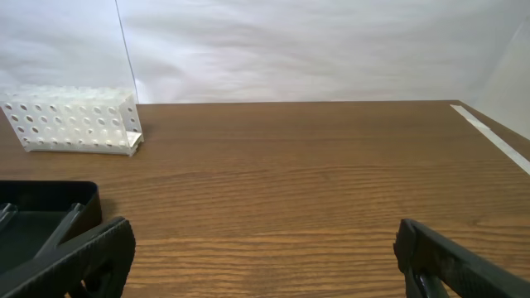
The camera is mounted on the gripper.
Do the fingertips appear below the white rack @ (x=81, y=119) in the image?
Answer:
yes
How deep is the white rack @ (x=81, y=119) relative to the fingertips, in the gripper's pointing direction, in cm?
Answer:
31.7 cm
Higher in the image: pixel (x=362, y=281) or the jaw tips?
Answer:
the jaw tips
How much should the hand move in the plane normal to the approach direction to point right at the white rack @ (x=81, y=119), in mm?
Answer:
left by 291 mm and down by 82 mm
